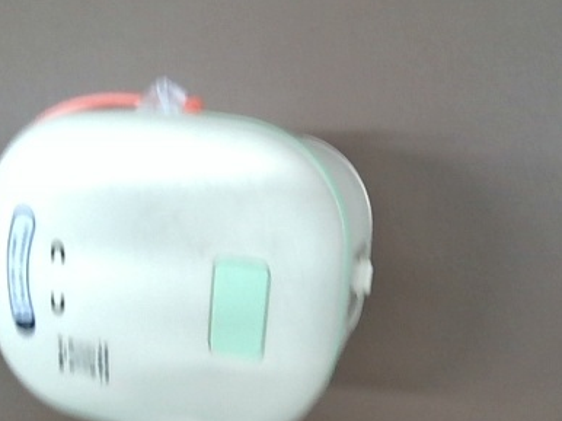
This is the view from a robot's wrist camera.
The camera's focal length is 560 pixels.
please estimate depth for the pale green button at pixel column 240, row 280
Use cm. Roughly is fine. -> The camera is 25 cm from the pale green button at pixel column 240, row 280.
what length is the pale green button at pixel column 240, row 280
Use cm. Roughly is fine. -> About 4 cm, I think.
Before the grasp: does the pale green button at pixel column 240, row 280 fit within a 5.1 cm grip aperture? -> Yes
